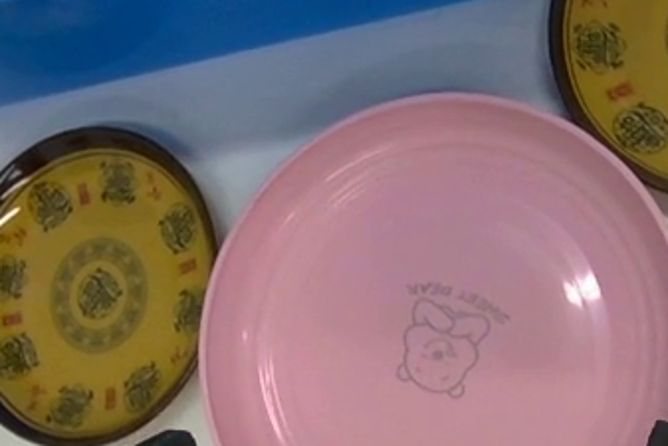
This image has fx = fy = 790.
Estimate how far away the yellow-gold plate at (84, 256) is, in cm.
37.2
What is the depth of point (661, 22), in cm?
31.2
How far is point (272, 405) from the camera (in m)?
0.35
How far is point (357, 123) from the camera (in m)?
0.32
